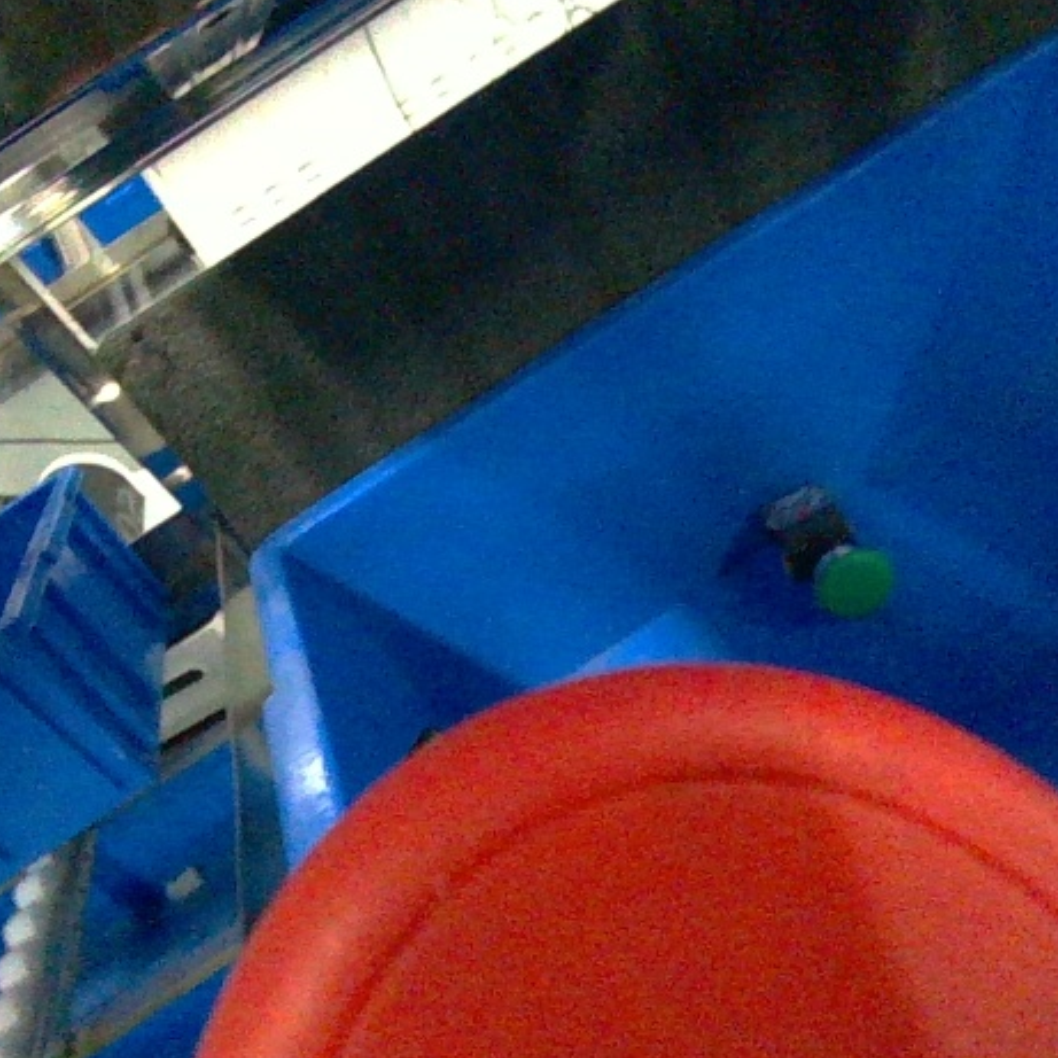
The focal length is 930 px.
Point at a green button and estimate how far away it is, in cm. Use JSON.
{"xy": [852, 577], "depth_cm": 43.0}
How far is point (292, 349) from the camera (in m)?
0.40
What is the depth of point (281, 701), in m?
0.33
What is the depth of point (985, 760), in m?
0.11
